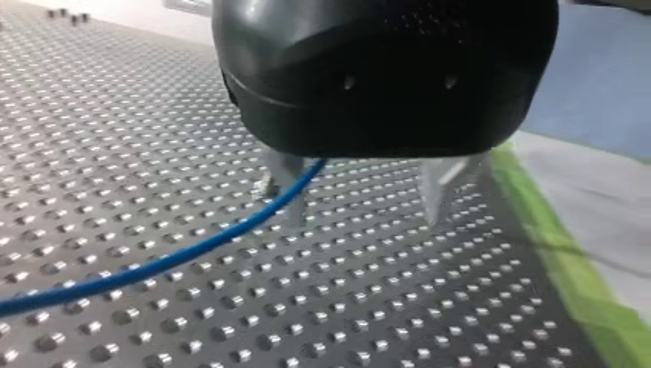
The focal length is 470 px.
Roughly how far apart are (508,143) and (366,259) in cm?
37.6

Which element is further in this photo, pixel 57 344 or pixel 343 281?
pixel 343 281

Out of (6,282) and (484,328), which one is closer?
(6,282)

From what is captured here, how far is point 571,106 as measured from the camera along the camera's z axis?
2.835ft

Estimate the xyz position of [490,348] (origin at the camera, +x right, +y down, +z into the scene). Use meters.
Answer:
(0.078, 0.074, 0.229)

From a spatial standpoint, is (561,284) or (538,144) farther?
(538,144)

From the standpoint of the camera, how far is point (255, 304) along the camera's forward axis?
0.218 m

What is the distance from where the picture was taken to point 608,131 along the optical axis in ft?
2.706

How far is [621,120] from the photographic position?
840 millimetres

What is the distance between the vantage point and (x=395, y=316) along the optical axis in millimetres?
233

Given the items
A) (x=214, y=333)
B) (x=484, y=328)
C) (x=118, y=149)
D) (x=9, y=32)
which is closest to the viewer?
(x=214, y=333)

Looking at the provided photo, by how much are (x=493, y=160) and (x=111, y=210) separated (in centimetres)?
38.4

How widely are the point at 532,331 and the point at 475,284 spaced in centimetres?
4.0

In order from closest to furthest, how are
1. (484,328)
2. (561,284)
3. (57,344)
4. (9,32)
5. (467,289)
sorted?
1. (57,344)
2. (484,328)
3. (467,289)
4. (561,284)
5. (9,32)

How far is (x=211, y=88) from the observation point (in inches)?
19.31

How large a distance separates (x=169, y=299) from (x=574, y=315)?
225 mm

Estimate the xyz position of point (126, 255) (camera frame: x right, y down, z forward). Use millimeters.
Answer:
(-99, 27, 226)

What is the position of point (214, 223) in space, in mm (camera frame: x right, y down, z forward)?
(-67, 14, 268)

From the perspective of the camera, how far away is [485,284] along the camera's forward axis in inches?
11.13

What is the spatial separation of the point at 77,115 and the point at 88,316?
0.720ft

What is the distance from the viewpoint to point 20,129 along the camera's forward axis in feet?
1.036

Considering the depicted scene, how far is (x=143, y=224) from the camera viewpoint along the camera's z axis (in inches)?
9.87

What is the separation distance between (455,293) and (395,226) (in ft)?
0.221
